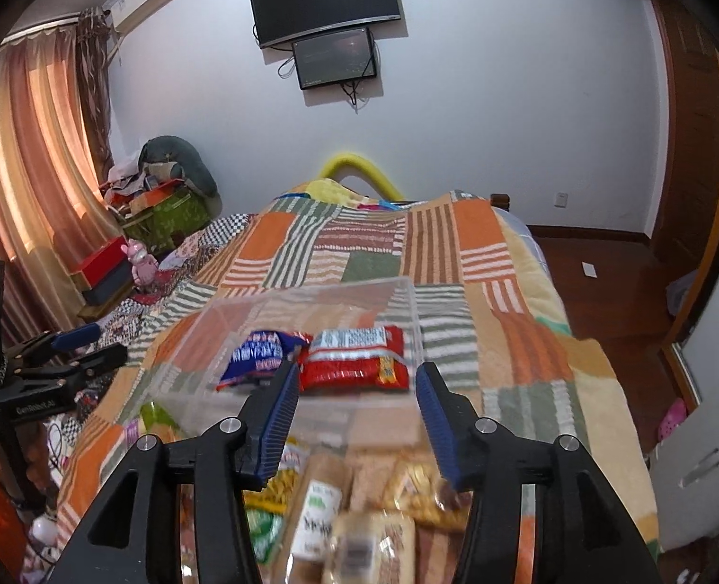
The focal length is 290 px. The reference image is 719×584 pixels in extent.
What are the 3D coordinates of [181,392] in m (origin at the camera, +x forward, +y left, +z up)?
(0.324, 0.239, -0.133)

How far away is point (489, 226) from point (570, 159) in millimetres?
1303

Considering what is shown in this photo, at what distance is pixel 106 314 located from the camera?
2.666 ft

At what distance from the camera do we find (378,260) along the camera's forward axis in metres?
0.605

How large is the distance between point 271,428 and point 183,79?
2059mm

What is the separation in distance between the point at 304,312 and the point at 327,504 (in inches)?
11.44

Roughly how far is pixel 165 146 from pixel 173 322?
1509 mm

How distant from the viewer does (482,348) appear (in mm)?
284

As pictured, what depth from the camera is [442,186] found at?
4.979 feet

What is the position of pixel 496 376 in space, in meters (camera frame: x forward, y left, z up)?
(0.252, -0.132, -0.080)

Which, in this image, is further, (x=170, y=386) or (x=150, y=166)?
(x=150, y=166)

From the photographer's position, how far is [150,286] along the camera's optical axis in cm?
96.2

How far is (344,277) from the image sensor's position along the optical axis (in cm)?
58.0

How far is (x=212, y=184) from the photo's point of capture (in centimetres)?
158.5

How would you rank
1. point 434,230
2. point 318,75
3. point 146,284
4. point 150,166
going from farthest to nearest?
point 150,166 → point 318,75 → point 146,284 → point 434,230

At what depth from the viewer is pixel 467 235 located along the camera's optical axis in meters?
0.595

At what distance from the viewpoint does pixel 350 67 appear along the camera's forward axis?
1.107m

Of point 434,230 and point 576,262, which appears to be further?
point 576,262

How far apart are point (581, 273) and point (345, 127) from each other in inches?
58.48

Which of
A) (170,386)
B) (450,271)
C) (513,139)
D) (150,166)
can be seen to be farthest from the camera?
(150,166)

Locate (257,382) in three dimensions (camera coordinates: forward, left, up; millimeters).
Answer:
(276, 104, -92)

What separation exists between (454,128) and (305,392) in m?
1.494

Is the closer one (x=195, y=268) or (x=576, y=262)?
(x=195, y=268)
